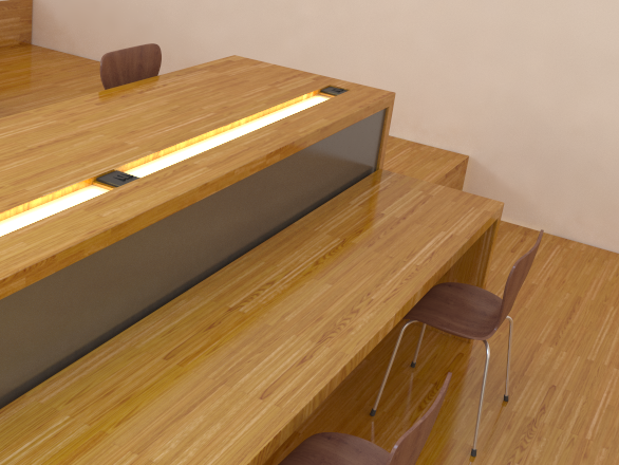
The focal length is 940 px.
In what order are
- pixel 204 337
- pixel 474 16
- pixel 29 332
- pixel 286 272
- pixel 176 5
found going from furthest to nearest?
1. pixel 176 5
2. pixel 474 16
3. pixel 286 272
4. pixel 204 337
5. pixel 29 332

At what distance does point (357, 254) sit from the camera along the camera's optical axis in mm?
3026

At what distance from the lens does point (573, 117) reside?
4923 mm

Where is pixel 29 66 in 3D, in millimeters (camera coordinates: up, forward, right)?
(1053, 5788, -1775)

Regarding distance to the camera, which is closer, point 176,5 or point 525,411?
point 525,411

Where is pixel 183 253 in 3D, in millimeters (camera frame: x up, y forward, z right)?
(-57, 2576, -349)

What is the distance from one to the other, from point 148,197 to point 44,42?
4322 millimetres

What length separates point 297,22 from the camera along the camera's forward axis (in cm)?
543

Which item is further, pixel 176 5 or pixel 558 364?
pixel 176 5

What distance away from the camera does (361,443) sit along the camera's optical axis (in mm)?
2438

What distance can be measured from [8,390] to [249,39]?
3887 millimetres

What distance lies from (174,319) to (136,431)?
51 cm

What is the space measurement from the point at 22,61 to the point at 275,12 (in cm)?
170

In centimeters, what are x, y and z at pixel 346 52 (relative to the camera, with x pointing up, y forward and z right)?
(103, 535, 21)

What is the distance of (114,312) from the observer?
2337 mm

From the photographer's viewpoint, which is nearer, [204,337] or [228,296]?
[204,337]

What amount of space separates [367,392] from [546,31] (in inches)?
93.4

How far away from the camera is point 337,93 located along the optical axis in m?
3.68

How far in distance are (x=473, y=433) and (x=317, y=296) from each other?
927mm

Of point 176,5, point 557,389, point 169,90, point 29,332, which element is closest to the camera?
point 29,332

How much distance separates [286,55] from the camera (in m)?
5.52

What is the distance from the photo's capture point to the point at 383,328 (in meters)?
2.61

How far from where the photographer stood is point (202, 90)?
3.44m
